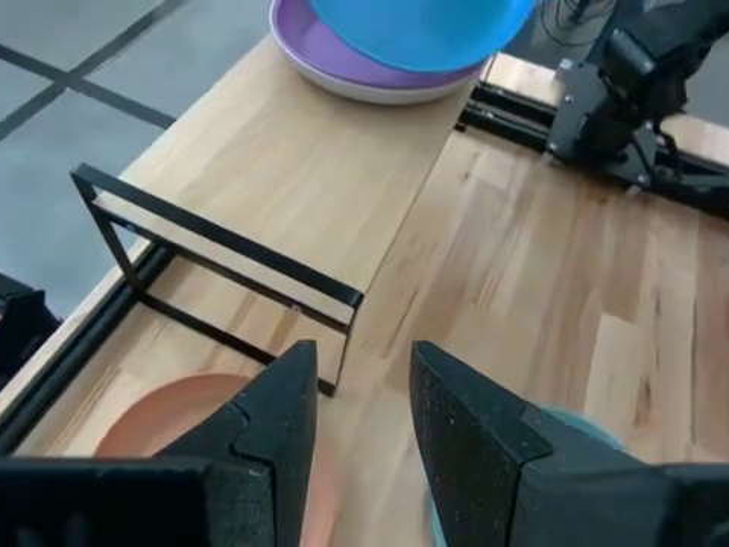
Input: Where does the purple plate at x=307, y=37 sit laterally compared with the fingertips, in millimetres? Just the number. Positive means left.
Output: 27
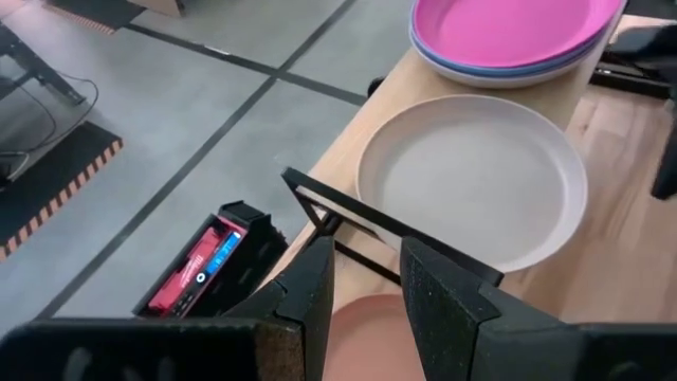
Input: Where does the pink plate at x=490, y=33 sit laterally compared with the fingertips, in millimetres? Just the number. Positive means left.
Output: -154
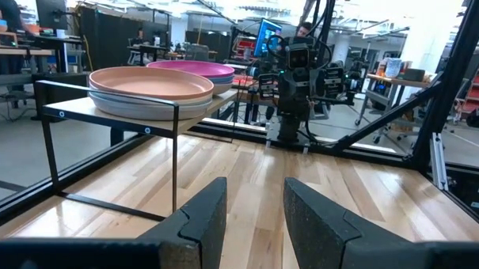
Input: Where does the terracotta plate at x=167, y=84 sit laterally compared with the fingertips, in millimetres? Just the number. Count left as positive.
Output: 132
